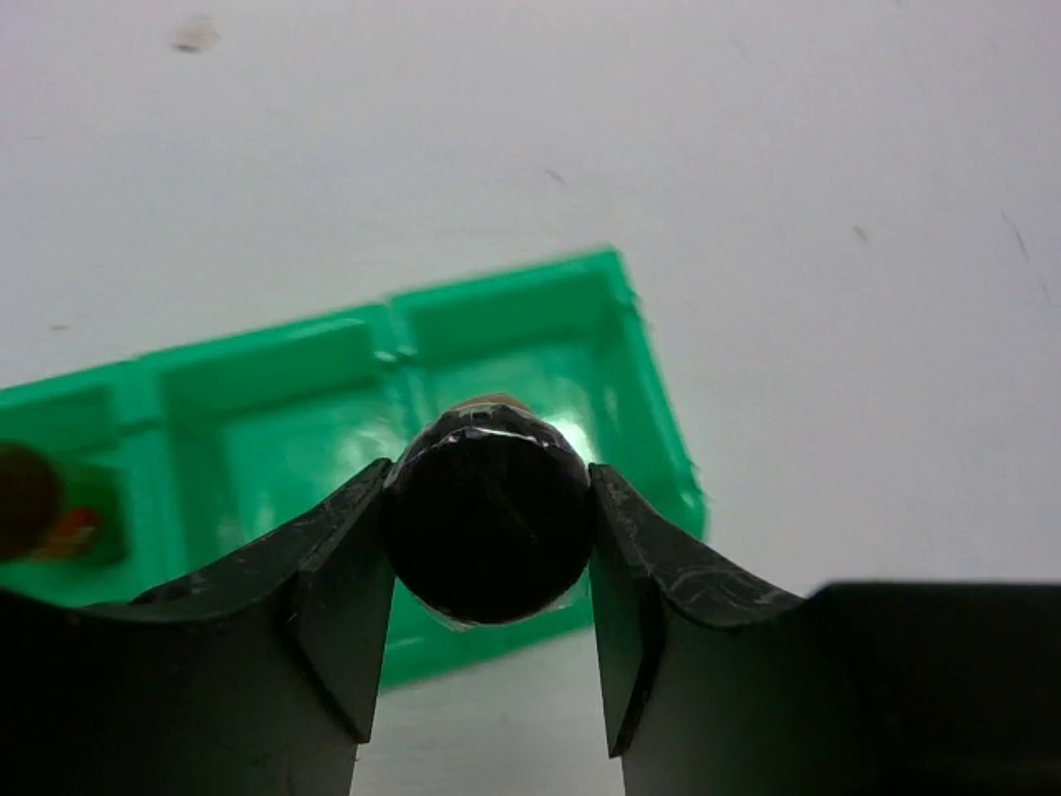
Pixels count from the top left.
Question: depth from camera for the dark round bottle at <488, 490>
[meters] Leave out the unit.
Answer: 0.118

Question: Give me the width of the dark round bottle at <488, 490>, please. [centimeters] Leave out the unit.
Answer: 3.9

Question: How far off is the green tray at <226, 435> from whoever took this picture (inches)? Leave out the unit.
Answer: 14.6

